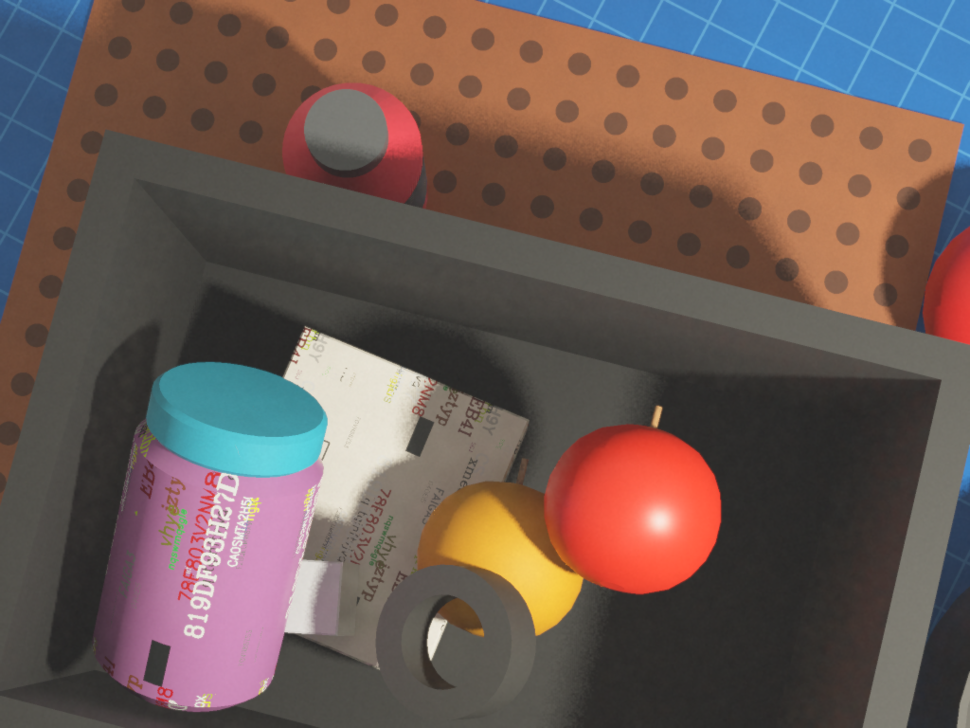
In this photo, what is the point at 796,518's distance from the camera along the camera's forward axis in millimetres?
793

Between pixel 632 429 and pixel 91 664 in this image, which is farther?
pixel 91 664

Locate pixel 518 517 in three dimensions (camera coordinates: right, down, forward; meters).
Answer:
(0.012, 0.054, 0.681)

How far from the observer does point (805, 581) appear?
0.79 m

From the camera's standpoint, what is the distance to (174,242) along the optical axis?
73.0 cm

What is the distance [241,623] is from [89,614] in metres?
0.12

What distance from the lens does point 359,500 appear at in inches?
28.88

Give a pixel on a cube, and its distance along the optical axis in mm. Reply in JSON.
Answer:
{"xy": [324, 599], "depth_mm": 700}

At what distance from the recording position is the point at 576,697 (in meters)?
0.79

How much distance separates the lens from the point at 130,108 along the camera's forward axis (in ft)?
2.67

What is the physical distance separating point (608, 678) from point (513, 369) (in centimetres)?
13.2

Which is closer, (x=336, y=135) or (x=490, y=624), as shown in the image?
(x=490, y=624)

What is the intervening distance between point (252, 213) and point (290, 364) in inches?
4.04

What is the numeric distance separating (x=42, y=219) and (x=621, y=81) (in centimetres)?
25.0

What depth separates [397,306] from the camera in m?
0.79

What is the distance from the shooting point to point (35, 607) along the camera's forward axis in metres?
0.65

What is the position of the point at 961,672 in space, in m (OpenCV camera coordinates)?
(0.175, 0.113, 0.708)

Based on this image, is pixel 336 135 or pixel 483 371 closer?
pixel 336 135
